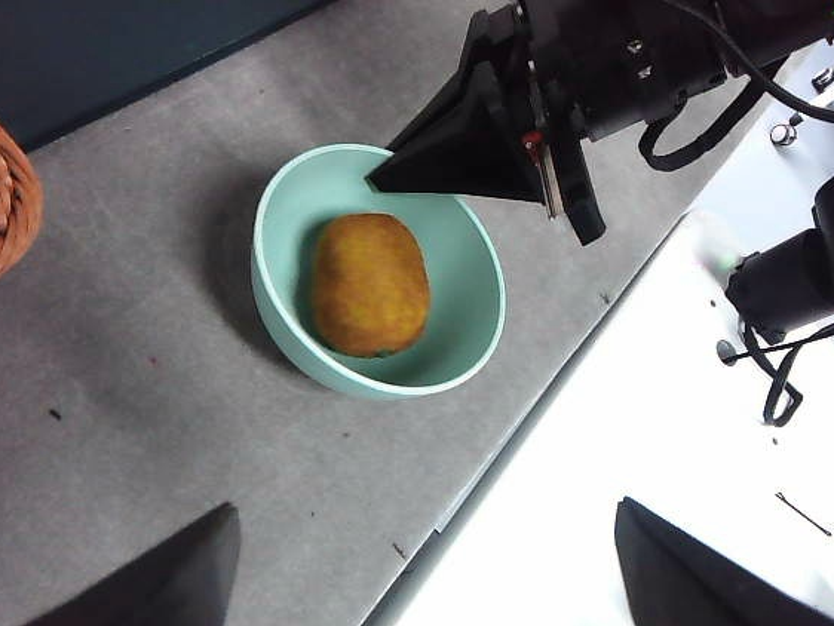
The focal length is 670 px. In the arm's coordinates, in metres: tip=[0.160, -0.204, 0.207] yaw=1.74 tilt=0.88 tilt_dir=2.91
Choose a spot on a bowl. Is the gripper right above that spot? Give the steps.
Bowl: pixel (287, 319)
Going straight down, the gripper lands at: (238, 602)
Gap right in the picture: about -0.004 m
Gap up in the picture: about 0.101 m
Picture right, in the arm's axes = (cos(yaw), sin(yaw)) = (cos(1.74), sin(1.74)) = (-0.168, 0.986)
Picture up, in the arm's axes = (-sin(yaw), cos(yaw)) = (-0.986, -0.168)
Move = gap right * picture right + gap up * picture up = -0.004 * (-0.168, 0.986) + 0.101 * (-0.986, -0.168) = (-0.099, -0.021) m
New position = tip + move = (0.160, -0.204) + (-0.099, -0.021) = (0.061, -0.225) m
Distance to move = sqrt((-0.099)^2 + (-0.021)^2) = 0.101 m
Lined up (within 0.02 m)? 0.101 >= 0.02, so no
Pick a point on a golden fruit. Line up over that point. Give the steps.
Golden fruit: pixel (370, 284)
Going straight down, the gripper lands at: (238, 602)
Gap right in the picture: about 0.034 m
Gap up in the picture: about 0.134 m
Picture right, in the arm's axes = (cos(yaw), sin(yaw)) = (cos(1.74), sin(1.74)) = (-0.168, 0.986)
Picture up, in the arm's axes = (-sin(yaw), cos(yaw)) = (-0.986, -0.168)
Move = gap right * picture right + gap up * picture up = 0.034 * (-0.168, 0.986) + 0.134 * (-0.986, -0.168) = (-0.138, 0.011) m
New position = tip + move = (0.160, -0.204) + (-0.138, 0.011) = (0.022, -0.193) m
Distance to move = sqrt((-0.138)^2 + 0.011^2) = 0.138 m
Lined up before the move (within 0.02 m)? 0.138 >= 0.02, so no
